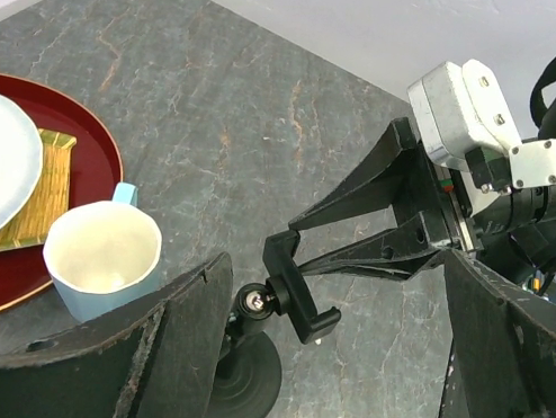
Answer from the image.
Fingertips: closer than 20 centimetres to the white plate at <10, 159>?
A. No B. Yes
A
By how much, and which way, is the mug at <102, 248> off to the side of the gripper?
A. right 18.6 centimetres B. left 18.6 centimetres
B
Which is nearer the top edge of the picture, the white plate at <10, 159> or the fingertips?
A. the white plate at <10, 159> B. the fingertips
A
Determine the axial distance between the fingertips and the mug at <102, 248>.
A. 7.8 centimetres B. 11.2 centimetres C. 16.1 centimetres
B
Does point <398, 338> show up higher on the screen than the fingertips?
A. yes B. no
B
